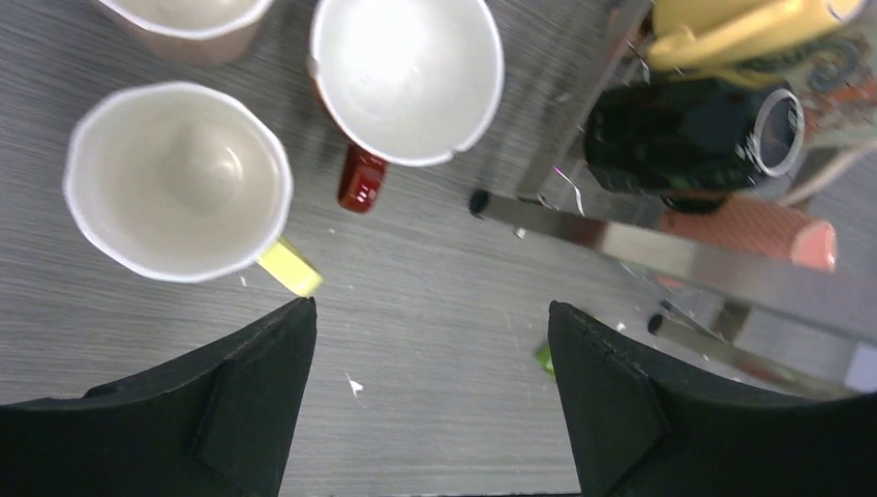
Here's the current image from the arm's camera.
Going 400 mm along the direction the fingers point: short of the yellow mug @ (x=723, y=31) still?
[A] Yes
[B] No
Answer: B
Does the yellow mug @ (x=723, y=31) appear on the left or right relative to the tool tip?
[A] left
[B] right
Answer: B
